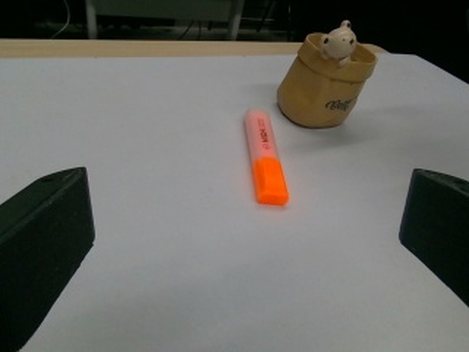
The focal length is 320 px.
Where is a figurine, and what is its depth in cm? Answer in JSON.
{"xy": [339, 41], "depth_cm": 27.7}
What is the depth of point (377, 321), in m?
0.195
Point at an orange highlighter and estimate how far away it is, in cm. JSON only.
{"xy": [270, 181], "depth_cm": 25.0}
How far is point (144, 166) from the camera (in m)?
0.254
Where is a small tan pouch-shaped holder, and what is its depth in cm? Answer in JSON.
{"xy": [321, 85], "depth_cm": 31.1}
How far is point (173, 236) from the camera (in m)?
0.212
